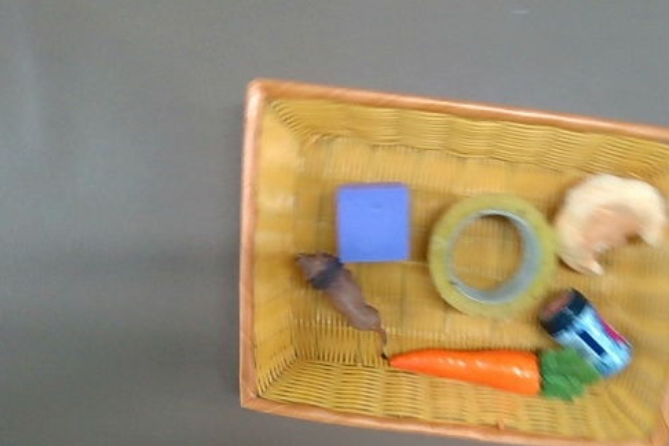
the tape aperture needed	11.2 cm
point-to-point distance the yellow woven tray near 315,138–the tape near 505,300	23.1 cm
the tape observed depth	49.5 cm
